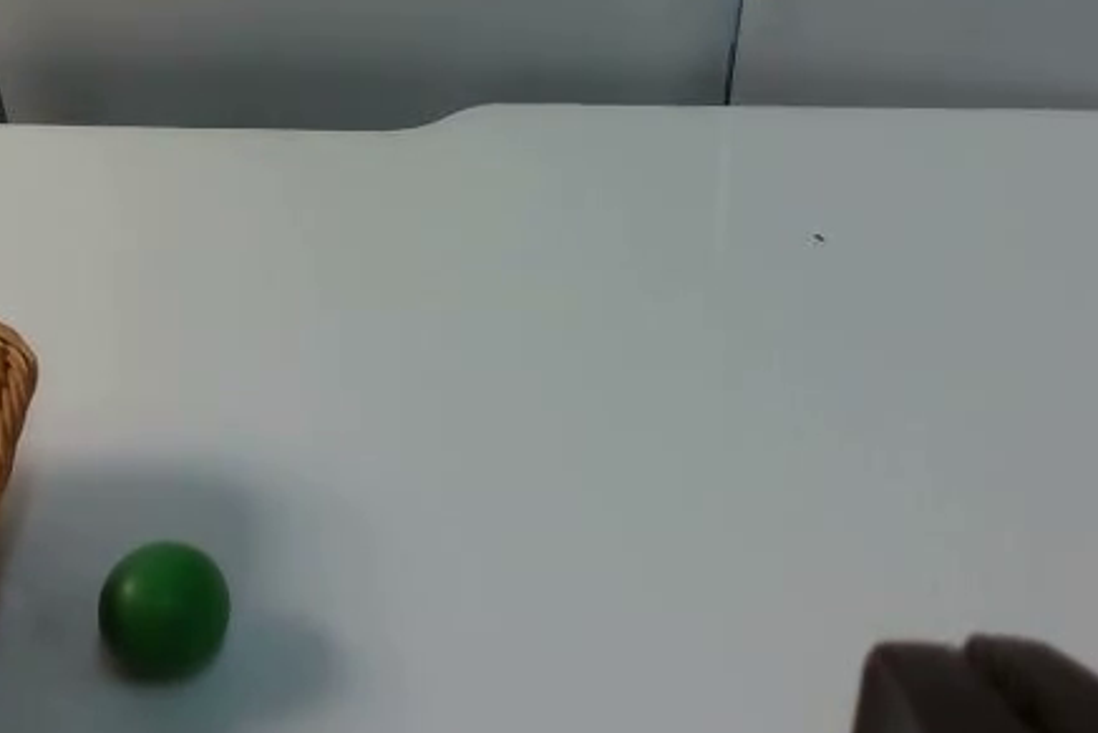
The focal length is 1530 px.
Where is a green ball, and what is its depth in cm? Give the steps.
Position in the image: (164, 598)
Edges: (163, 542), (163, 678)
Apparent size = 678 - 542 = 136 px
Real size ≈ 4.4 cm
Distance = focal length × real size / apparent size = 1530 × 4.4 / 136 = 49.5 cm
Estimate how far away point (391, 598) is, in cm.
53.9
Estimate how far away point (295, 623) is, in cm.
53.2
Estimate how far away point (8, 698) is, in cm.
51.1
